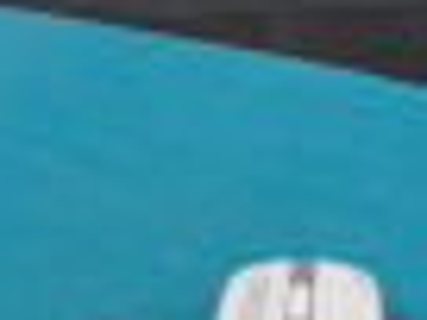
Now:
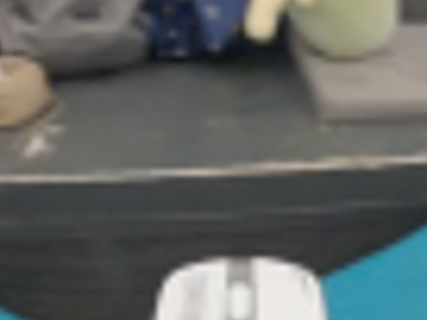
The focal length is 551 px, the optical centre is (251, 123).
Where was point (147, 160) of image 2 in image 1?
out of view
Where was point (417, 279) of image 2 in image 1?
out of view
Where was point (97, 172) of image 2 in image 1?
out of view
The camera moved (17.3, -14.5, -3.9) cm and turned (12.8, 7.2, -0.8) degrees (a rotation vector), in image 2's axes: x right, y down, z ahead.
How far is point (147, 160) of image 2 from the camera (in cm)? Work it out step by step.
In image 1: out of view, so can't triangulate
Depth by eye: about 73.8 cm
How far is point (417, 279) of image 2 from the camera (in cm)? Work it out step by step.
In image 1: out of view, so can't triangulate
Depth by eye: about 49.6 cm
